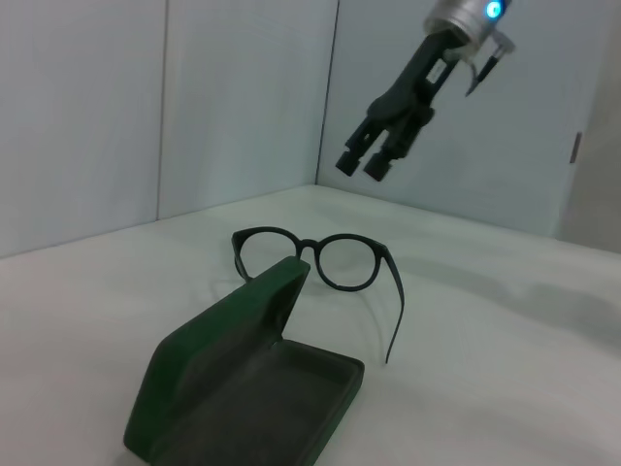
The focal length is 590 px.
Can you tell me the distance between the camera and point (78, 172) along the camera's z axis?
0.577 meters

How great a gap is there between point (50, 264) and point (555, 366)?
17.35 inches

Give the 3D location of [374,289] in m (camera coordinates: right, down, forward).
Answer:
(0.068, 0.053, 0.581)

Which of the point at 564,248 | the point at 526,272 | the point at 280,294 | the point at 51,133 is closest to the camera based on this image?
the point at 280,294

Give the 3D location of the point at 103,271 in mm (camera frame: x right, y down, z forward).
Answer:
(-183, 32, 540)

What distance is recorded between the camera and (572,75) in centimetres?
79.1

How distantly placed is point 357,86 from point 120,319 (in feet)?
2.071

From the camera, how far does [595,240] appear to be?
83.9cm

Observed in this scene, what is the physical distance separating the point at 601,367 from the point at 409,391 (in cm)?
17.9

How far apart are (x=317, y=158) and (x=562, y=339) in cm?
59.3

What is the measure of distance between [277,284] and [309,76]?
638 millimetres

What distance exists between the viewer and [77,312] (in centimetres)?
46.0

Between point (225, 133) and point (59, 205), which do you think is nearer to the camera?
point (59, 205)

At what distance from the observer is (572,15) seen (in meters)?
0.774

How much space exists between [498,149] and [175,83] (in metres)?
0.473

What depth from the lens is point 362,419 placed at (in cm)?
36.6

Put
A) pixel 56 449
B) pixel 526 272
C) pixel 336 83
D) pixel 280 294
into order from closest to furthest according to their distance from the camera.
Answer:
pixel 56 449 < pixel 280 294 < pixel 526 272 < pixel 336 83

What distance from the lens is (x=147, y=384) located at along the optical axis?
10.73 inches

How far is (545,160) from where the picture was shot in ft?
2.742

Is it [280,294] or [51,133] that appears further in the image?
[51,133]

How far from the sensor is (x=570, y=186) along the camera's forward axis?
32.83 inches

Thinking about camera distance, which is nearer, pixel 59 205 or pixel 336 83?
pixel 59 205

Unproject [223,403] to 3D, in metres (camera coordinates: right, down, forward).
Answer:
(-0.045, 0.093, 0.331)
